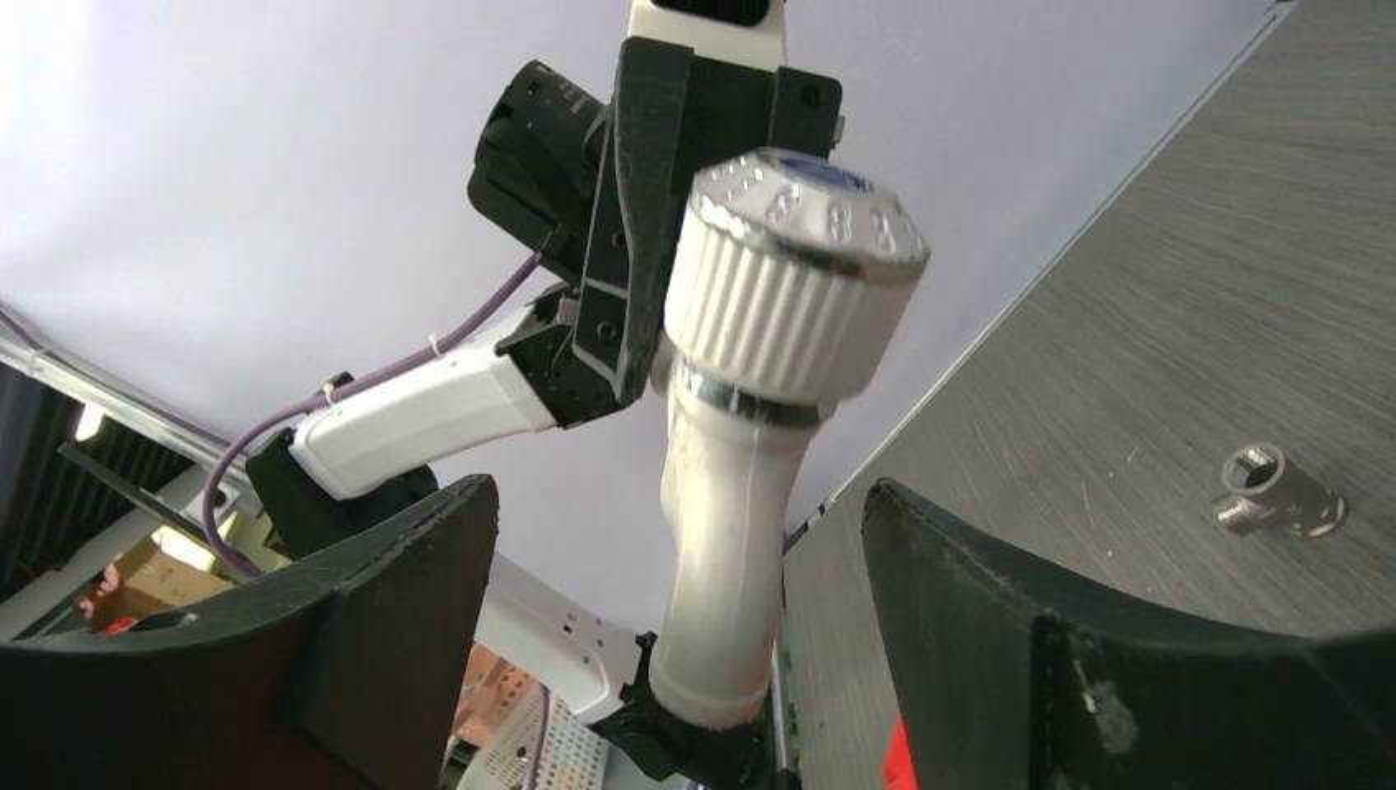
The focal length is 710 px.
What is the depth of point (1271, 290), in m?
0.41
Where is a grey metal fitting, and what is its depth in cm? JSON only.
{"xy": [1276, 497], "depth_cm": 30.7}
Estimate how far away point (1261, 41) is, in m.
0.54
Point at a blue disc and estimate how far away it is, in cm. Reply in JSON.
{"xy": [812, 168], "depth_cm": 11.5}
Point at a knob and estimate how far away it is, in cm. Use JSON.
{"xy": [802, 255], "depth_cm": 9.8}
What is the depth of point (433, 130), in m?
0.69
